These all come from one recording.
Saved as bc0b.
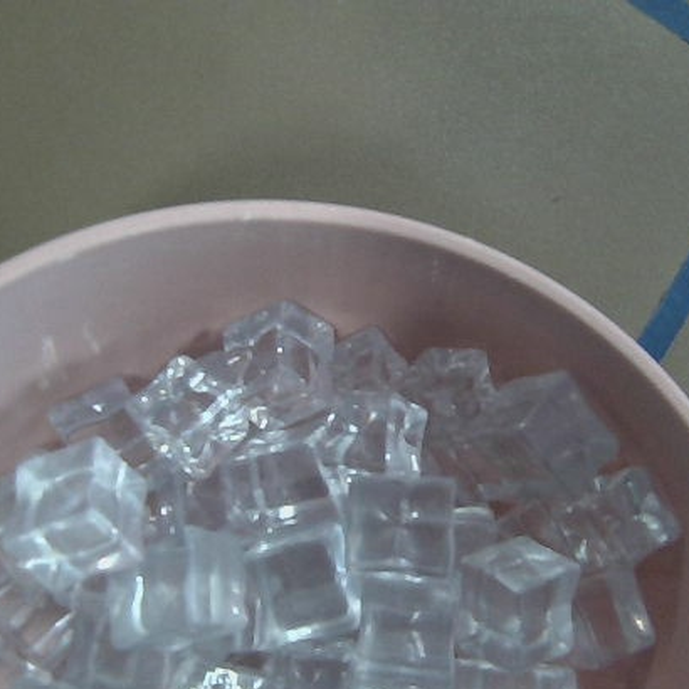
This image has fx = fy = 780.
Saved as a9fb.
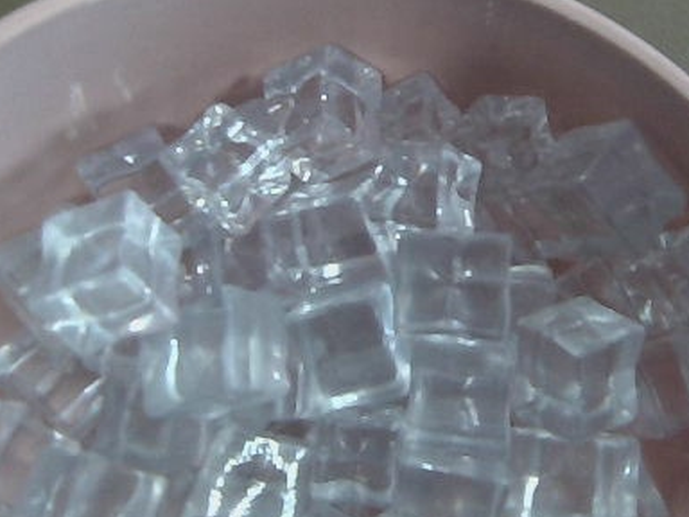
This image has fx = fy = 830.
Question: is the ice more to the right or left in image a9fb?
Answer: right

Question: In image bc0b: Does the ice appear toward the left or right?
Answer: right

